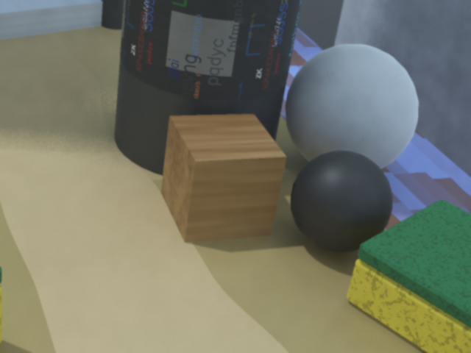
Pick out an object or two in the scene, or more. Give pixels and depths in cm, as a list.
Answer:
- cube [221, 176]: 30.1 cm

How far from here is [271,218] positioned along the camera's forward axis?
1.049ft

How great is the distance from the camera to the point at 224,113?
33.7cm

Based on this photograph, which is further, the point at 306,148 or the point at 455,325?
the point at 306,148

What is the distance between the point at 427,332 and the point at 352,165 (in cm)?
6.8

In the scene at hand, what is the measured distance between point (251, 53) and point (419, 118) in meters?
0.586

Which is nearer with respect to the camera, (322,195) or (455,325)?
(455,325)

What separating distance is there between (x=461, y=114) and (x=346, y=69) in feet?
1.659

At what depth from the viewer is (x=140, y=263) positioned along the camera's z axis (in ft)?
0.972

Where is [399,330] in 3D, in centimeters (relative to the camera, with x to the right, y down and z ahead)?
(5.7, 5.3, 27.9)

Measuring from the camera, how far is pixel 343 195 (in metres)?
0.297

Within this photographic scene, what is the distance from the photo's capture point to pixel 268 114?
0.353 meters

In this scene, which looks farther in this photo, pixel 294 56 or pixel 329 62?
pixel 294 56

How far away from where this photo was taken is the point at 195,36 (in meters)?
0.319

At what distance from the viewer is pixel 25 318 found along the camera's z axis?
26.3cm

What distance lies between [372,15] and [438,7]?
0.128 m

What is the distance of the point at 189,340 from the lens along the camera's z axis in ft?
0.868

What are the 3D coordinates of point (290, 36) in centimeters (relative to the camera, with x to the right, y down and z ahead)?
(2.3, -5.9, 34.1)
